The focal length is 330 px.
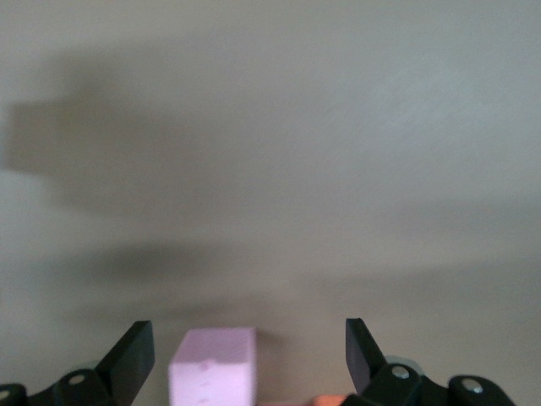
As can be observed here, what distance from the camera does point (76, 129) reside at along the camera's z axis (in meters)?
0.294

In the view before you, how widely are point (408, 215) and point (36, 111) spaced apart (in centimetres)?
34.9

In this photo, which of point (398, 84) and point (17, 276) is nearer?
point (398, 84)

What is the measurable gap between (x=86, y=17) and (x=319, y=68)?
8.29 inches

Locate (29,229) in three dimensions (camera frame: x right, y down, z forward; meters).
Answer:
(-0.227, 0.024, 0.302)

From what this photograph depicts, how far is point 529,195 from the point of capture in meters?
0.290

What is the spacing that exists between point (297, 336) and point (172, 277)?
12.9 cm

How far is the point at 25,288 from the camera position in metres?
0.307

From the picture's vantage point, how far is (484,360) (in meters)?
0.301

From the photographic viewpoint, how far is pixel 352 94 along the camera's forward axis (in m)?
0.287

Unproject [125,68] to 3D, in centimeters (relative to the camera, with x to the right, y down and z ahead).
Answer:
(-13.1, -12.1, 28.9)

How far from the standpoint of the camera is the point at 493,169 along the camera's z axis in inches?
11.38

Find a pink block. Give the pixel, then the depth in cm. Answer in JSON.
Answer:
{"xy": [212, 365], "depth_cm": 24.9}

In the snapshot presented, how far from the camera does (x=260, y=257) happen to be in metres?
0.300

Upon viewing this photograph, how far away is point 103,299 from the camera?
12.06 inches

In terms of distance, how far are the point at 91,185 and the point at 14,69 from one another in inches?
4.80
